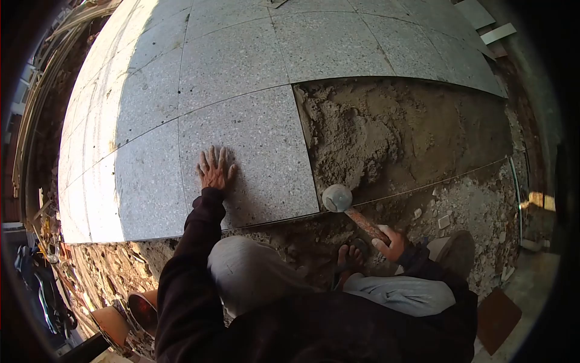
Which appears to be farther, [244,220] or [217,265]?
[244,220]

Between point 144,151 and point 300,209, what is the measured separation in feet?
1.977

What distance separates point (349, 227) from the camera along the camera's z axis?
0.562m

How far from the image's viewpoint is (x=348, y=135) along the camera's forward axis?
0.539 meters

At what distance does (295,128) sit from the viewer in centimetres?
51.6

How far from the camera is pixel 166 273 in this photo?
244 mm

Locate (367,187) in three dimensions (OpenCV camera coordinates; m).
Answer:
(0.255, 0.004, 0.542)

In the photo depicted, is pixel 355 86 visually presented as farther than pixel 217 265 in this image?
Yes

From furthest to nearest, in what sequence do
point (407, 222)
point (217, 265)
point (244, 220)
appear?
1. point (407, 222)
2. point (244, 220)
3. point (217, 265)

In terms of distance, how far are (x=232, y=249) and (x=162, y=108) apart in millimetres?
600

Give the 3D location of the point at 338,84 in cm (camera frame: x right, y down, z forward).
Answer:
(17.6, -34.6, 54.9)

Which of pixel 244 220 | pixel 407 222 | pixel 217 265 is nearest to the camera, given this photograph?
pixel 217 265

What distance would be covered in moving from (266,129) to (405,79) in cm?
59.5

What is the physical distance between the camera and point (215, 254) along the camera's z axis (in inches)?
12.20

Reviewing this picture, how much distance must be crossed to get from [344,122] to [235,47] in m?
0.494

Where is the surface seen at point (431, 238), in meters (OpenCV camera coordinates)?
(0.592, 0.211, 0.564)

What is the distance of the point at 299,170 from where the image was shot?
513 millimetres

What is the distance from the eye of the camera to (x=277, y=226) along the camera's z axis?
0.552 metres

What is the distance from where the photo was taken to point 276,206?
1.689ft

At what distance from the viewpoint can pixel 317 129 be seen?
1.764 ft

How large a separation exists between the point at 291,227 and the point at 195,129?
438mm

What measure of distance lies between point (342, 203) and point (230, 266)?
24.5cm
